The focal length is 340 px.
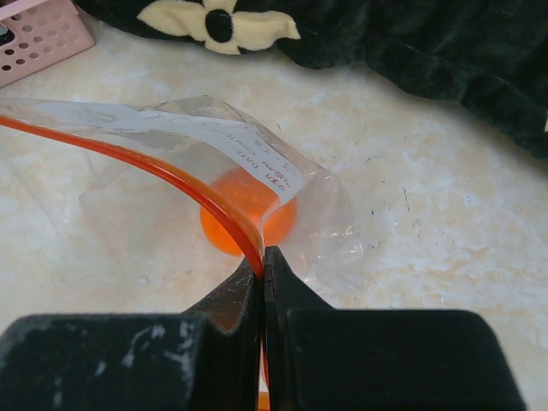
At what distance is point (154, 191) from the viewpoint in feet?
1.110

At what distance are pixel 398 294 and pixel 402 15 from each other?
0.249 metres

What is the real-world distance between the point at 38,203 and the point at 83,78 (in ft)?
0.470

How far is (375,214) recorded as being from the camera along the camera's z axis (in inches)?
13.36

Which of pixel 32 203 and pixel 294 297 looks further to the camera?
pixel 32 203

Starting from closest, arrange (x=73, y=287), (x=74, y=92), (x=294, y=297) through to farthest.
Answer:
1. (x=294, y=297)
2. (x=73, y=287)
3. (x=74, y=92)

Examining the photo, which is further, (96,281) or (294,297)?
(96,281)

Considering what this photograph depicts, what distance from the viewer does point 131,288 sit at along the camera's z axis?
1.040 ft

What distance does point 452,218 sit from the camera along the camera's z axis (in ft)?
1.118

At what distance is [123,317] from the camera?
1.35 inches

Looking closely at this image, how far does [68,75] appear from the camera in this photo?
0.364m

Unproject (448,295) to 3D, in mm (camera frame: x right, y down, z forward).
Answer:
(170, 85, 324)

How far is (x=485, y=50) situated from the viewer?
276 mm

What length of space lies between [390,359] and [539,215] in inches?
16.14

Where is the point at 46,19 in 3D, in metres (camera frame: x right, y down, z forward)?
(-0.214, -0.178, 0.312)

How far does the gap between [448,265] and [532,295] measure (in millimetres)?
87

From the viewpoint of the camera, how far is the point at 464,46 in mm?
279

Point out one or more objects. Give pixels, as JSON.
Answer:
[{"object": "orange ball", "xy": [245, 211]}, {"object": "clear zip-top bag", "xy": [171, 171]}]
